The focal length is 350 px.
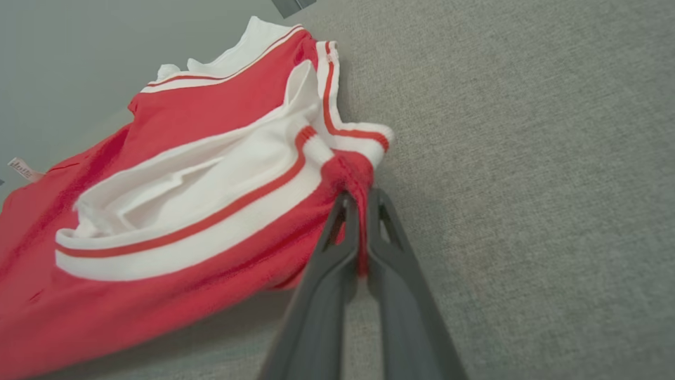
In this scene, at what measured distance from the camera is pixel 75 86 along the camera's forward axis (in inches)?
28.90

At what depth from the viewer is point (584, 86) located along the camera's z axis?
0.139 m

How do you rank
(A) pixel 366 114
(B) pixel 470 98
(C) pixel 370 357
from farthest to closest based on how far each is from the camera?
(A) pixel 366 114
(B) pixel 470 98
(C) pixel 370 357

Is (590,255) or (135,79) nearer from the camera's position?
(590,255)

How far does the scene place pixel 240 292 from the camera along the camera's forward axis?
0.129 metres

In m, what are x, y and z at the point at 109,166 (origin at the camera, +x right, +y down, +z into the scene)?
(-0.181, -0.019, 0.277)

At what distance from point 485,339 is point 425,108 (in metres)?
0.107

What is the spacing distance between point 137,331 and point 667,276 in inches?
7.36

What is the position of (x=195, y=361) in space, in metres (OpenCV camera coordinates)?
(-0.063, 0.077, 0.160)

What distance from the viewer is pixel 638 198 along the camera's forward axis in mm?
109

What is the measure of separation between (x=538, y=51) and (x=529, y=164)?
0.067 meters

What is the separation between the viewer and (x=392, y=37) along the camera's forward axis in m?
0.217

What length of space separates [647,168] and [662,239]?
0.026 meters

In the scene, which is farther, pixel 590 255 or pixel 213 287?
pixel 213 287

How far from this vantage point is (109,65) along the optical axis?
2.293 ft

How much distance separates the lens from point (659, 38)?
134 mm

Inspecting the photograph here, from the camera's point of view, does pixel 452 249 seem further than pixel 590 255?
Yes

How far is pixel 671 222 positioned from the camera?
0.331 feet

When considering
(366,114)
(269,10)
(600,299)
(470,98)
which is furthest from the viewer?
(269,10)

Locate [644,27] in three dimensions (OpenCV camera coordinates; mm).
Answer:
(137, -72, 140)

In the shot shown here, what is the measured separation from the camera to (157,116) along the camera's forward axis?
27.5cm

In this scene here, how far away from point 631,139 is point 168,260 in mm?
180

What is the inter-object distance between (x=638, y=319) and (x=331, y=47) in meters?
0.204
